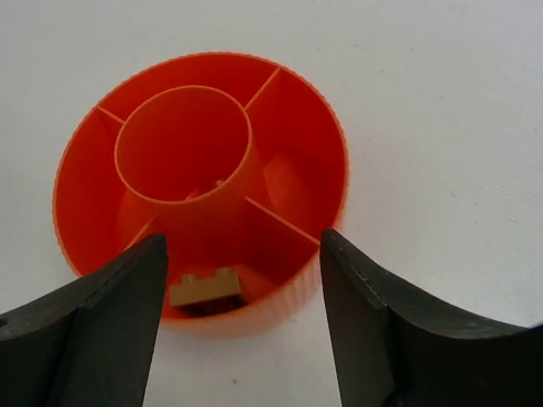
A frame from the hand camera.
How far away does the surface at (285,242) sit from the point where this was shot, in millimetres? Depth: 210 mm.
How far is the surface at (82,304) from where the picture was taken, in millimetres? It's 86 mm away.
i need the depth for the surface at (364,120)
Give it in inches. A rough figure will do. It's 13 in away.
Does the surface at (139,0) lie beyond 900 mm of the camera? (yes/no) no
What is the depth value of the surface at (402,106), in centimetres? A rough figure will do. 33 cm from the camera.
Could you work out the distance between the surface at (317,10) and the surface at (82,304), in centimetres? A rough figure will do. I'd say 35 cm.
